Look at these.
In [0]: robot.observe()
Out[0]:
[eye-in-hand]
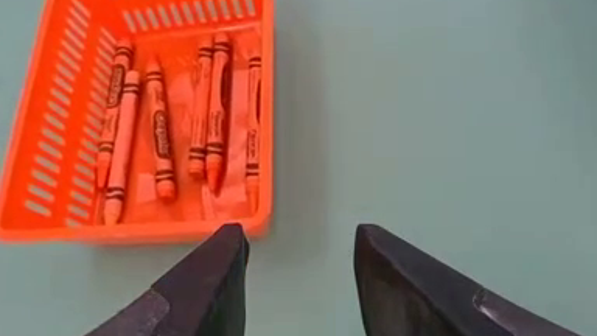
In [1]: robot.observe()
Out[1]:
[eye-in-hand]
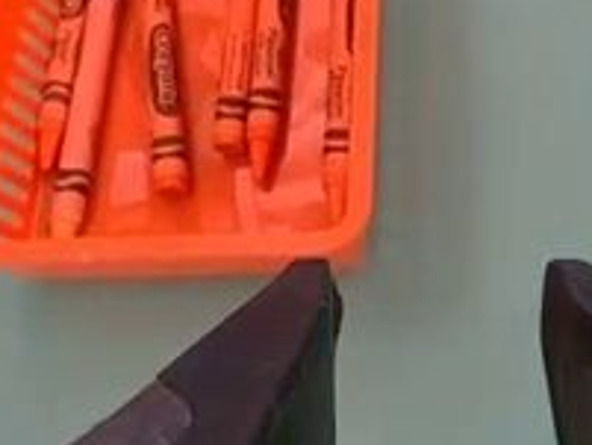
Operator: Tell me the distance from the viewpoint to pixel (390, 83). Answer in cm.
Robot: 25.6 cm
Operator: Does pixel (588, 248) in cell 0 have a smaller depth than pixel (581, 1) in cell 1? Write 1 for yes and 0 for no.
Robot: 1
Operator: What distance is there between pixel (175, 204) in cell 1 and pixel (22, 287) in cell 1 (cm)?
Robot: 4.7 cm
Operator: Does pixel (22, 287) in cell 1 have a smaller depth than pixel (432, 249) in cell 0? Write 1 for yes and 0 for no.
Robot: 0
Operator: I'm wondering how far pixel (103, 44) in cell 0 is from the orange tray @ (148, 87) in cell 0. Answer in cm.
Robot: 3.8 cm
